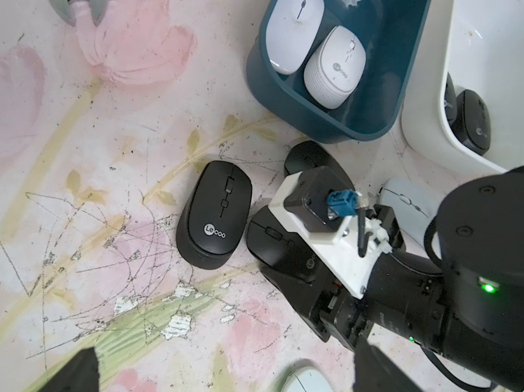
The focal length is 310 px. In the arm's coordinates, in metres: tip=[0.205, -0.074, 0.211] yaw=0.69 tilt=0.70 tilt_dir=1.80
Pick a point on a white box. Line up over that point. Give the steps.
White box: at (425, 93)
Going straight down, the gripper lands at: (152, 284)
Error right in the picture ≈ 0.304 m
Error up in the picture ≈ 0.197 m
Picture right, in the arm's axes = (cos(yaw), sin(yaw)) = (cos(0.69), sin(0.69)) = (0.771, 0.637)
Picture up, in the arm's axes = (-sin(yaw), cos(yaw)) = (-0.637, 0.771)
Move = error right × picture right + error up × picture up = 0.304 × (0.771, 0.637) + 0.197 × (-0.637, 0.771) = (0.109, 0.346) m
Goal = tip + move = (0.205, -0.074) + (0.109, 0.346) = (0.314, 0.272) m
Distance to move = √(0.109² + 0.346²) = 0.363 m
Lined up to begin with (within 0.02 m)? 0.363 ≥ 0.02, so no
